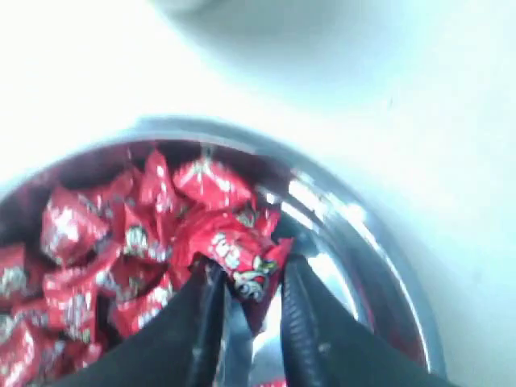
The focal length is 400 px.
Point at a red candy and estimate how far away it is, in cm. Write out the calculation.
Position in the image: (72, 229)
Endpoints: (43, 252), (85, 206)
Size in pixels = sqrt((85 - 43)**2 + (252 - 206)**2) = 62 px
Physical size ~ 3.0 cm
Distance from the camera = focal length * physical size / size in pixels = 400 * 3.0 / 62 = 19.4 cm
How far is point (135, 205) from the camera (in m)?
0.19
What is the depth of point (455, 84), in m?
0.20
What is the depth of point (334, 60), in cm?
20.2
